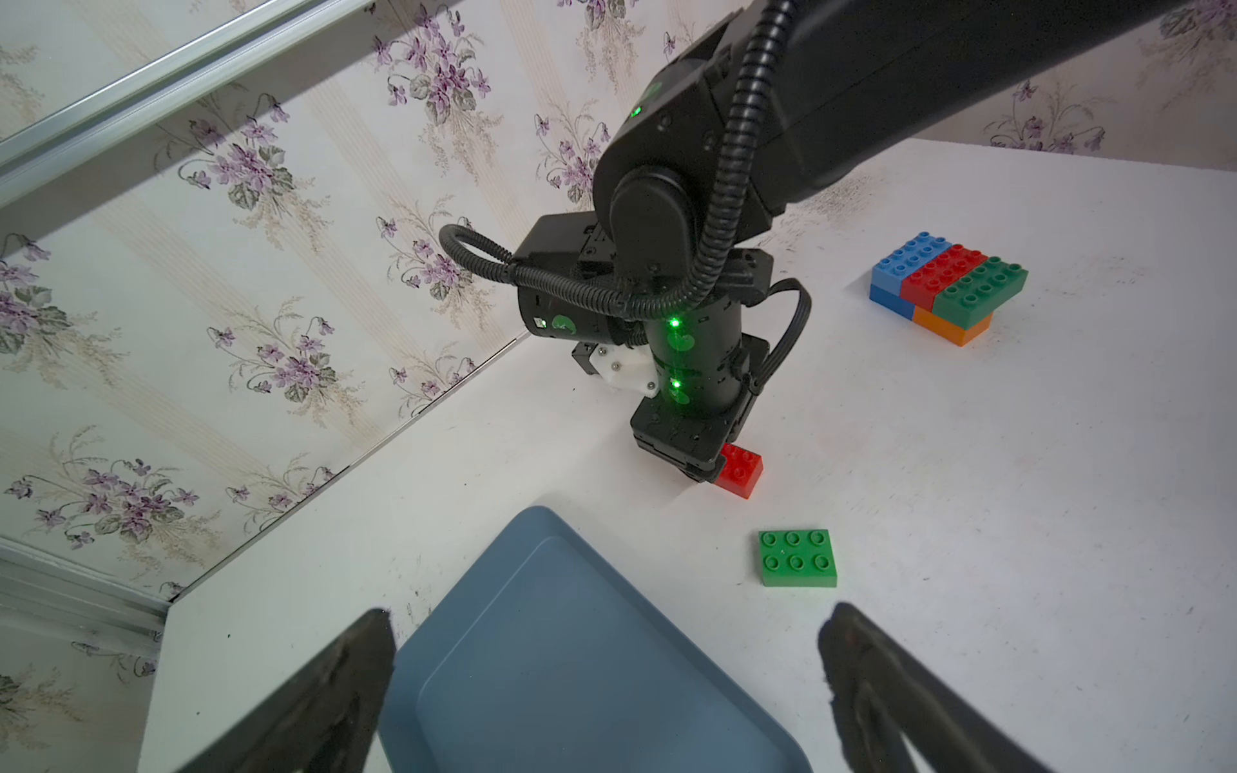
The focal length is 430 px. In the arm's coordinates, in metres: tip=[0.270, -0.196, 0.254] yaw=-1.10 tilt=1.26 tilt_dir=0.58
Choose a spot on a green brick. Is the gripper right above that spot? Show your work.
Green brick: pixel (799, 559)
Spot straight below the gripper: (749, 757)
Error right in the image ≈ 0.058 m
Error up in the image ≈ 0.098 m
Image right, in the arm's axes = (cos(yaw), sin(yaw)) = (cos(-1.10), sin(-1.10)) = (0.454, -0.891)
Image up, in the arm's axes = (-sin(yaw), cos(yaw)) = (0.891, 0.454)
Move = error right · image right + error up · image up = 0.058 · (0.454, -0.891) + 0.098 · (0.891, 0.454) = (0.114, -0.007) m
Goal = tip + move = (0.270, -0.196) + (0.114, -0.007) = (0.384, -0.203) m
Distance to move = √(0.114² + (-0.007)²) = 0.114 m
Lined up (within 0.02 m)? 0.114 ≥ 0.02, so no
